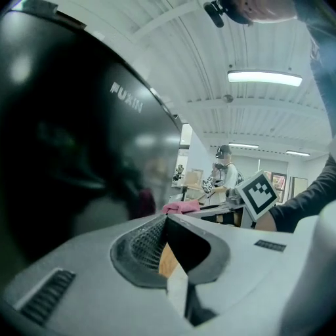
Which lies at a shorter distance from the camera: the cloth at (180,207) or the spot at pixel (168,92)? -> the cloth at (180,207)
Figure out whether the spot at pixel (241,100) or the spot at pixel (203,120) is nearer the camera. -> the spot at pixel (241,100)
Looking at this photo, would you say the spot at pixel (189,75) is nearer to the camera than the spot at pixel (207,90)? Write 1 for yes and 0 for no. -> 1
